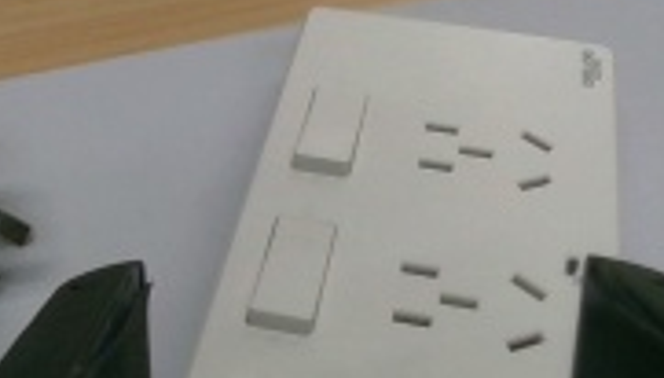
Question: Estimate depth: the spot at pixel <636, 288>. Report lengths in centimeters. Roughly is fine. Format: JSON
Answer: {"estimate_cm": 9}

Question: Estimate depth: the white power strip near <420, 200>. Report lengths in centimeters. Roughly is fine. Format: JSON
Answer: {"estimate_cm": 19}

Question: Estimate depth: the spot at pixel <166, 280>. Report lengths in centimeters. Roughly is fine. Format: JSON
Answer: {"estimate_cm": 20}

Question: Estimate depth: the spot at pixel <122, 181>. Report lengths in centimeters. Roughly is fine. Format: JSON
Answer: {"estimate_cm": 22}

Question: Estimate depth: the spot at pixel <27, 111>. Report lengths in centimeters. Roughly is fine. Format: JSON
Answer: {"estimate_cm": 24}

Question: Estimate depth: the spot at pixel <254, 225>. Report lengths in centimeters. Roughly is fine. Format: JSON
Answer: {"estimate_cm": 18}

